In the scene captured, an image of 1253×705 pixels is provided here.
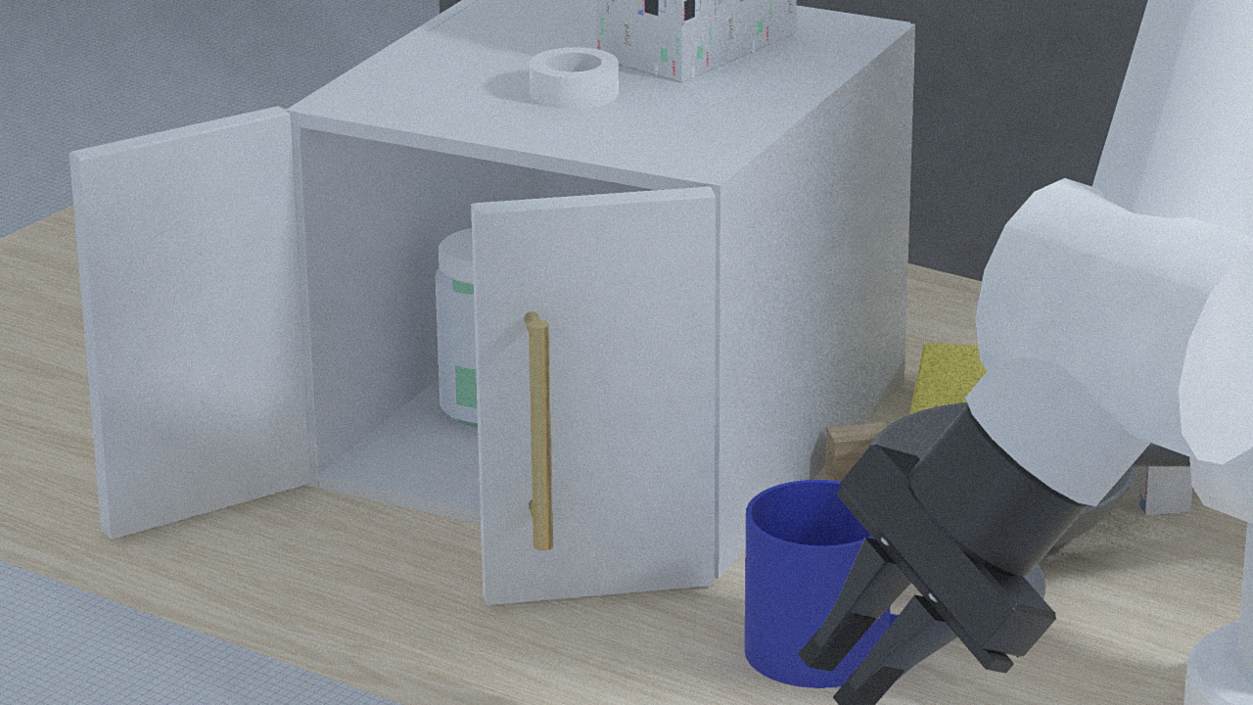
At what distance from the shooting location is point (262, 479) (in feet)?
6.41

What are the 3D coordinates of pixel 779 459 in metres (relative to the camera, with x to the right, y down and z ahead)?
(0.089, 0.062, 1.922)

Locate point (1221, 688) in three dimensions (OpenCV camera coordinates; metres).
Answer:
(0.304, 0.172, 1.687)

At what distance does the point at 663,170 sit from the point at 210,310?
0.29 metres

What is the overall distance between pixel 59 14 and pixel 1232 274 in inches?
160.52

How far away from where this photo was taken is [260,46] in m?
5.02

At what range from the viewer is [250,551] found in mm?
1901

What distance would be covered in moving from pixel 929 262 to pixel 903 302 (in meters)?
0.47

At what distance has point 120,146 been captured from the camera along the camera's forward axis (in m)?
1.83

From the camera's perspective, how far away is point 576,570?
183.7 cm

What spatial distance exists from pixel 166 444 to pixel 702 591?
323 mm

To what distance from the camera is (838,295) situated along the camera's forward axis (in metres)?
1.96

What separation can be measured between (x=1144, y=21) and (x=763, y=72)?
1.859 feet

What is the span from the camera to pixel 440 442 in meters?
2.01

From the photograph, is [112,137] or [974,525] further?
[112,137]

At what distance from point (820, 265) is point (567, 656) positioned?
0.961ft

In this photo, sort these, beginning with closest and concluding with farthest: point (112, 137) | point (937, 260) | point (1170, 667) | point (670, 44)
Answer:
point (1170, 667) → point (670, 44) → point (937, 260) → point (112, 137)

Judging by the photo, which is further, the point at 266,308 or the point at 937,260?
the point at 937,260

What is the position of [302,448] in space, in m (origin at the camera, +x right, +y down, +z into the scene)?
(-0.192, 0.057, 1.960)

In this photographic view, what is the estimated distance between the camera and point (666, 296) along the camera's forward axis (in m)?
1.77

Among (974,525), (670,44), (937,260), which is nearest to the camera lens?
(974,525)

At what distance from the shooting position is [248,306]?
74.95 inches
